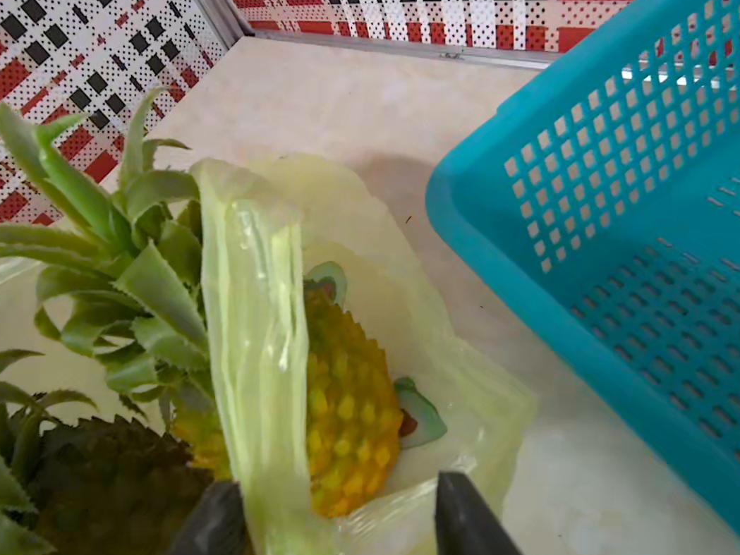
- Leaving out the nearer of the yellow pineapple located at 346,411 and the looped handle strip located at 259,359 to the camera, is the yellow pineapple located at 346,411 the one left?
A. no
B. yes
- B. yes
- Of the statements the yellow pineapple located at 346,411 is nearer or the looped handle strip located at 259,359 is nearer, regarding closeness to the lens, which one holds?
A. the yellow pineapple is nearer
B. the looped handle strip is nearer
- B. the looped handle strip is nearer
